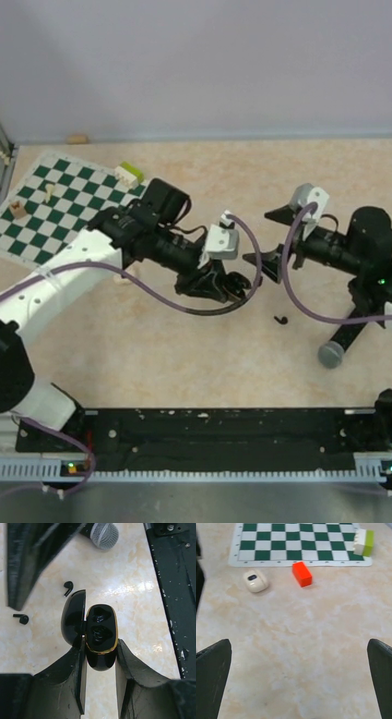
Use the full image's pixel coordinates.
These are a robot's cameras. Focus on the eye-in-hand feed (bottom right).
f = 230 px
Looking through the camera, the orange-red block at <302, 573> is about 47.7 cm away.
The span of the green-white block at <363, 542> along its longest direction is 6.8 cm.
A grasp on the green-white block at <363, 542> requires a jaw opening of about 4.7 cm.
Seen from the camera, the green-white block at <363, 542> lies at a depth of 53.9 cm.
